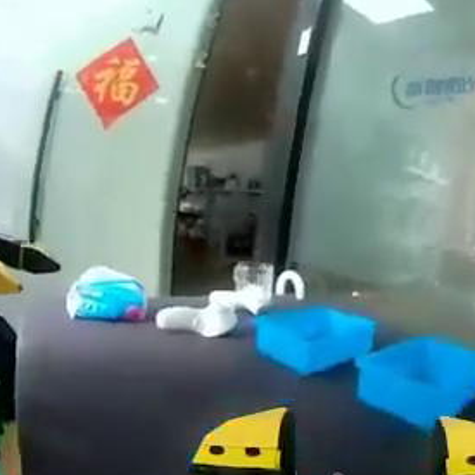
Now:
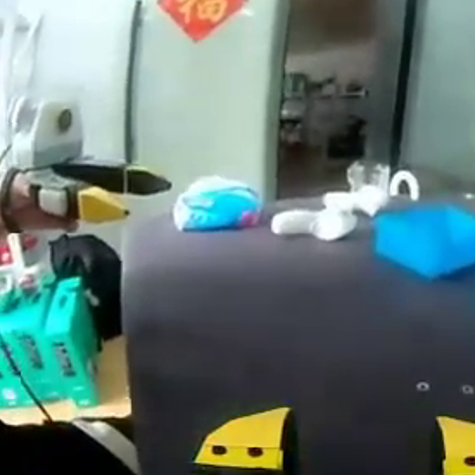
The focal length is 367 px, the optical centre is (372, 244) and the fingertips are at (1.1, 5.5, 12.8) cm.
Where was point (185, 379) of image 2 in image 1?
[75, 464]
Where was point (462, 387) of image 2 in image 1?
[333, 474]
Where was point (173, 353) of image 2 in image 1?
[59, 436]
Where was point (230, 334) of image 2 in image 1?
[113, 423]
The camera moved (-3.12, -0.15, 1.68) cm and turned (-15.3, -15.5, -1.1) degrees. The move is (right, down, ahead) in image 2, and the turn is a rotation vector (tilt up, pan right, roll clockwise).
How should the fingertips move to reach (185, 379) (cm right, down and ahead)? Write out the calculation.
In image 1: (75, 464)
Lens distortion: too large to triangulate
Estimated depth ≈ 25.0 cm
Right of the camera ≈ -14.8 cm
Down from the camera ≈ 10.6 cm
Offset = (right, down, depth) - fingertips = (-14.8, 10.6, 25.0) - (1.1, 5.5, 12.8) = (-15.9, 5.1, 12.2) cm
Between the fingers? no
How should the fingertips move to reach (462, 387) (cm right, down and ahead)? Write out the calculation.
In image 1: (333, 474)
Lens distortion: too large to triangulate
Estimated depth ≈ 28.1 cm
Right of the camera ≈ 7.4 cm
Down from the camera ≈ 11.8 cm
Offset = (right, down, depth) - fingertips = (7.4, 11.8, 28.1) - (1.1, 5.5, 12.8) = (6.3, 6.3, 15.3) cm
Between the fingers? no
